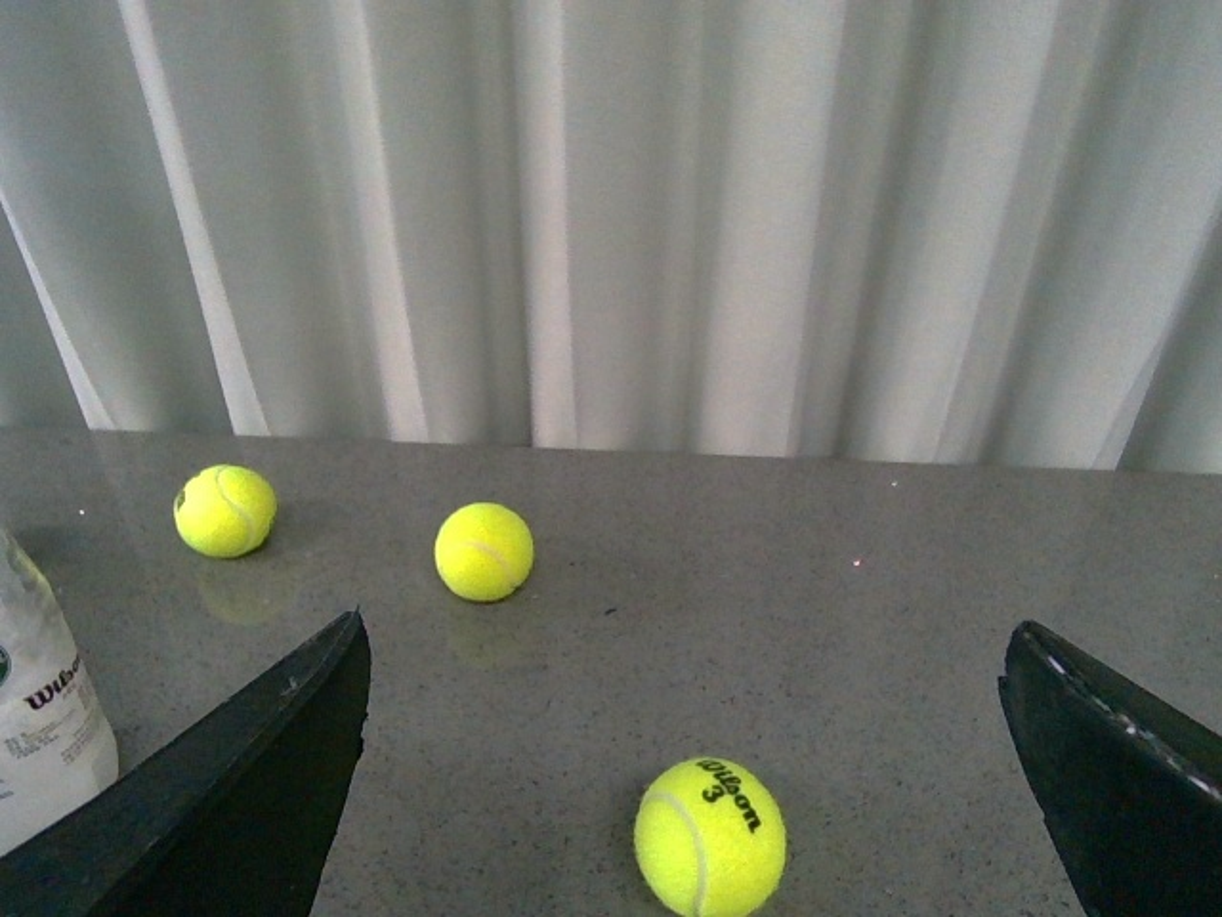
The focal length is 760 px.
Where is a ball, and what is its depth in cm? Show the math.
Position in the image: (709, 835)
Edges: (634, 836), (785, 836)
Size in the image = 785 - 634 = 151 px
Real size ~ 6.6 cm
Distance = focal length * real size / size in the image = 760 * 6.6 / 151 = 33.2 cm
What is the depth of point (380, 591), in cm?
54.0
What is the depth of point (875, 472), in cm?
69.8
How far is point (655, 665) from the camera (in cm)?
48.2
